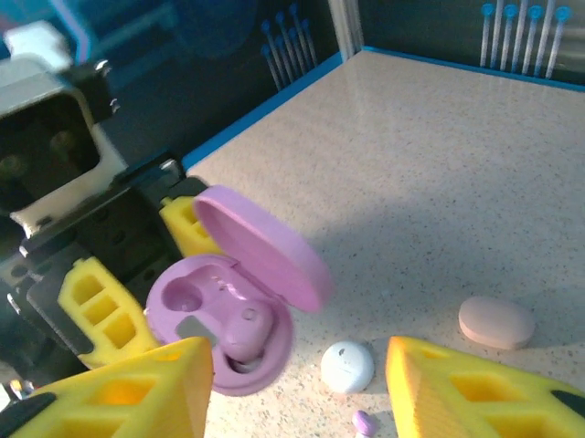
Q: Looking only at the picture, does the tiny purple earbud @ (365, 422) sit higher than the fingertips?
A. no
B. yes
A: A
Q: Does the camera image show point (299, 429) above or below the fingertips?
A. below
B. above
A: A
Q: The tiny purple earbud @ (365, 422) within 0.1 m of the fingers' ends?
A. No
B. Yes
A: A
